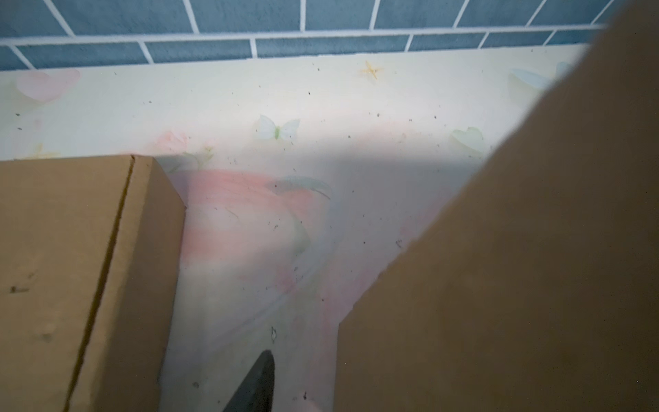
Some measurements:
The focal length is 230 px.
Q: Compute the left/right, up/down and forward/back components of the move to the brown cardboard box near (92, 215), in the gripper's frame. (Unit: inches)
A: left by 4.4 / up by 1.6 / forward by 1.8
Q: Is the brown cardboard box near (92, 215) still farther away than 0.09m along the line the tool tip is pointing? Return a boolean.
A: False
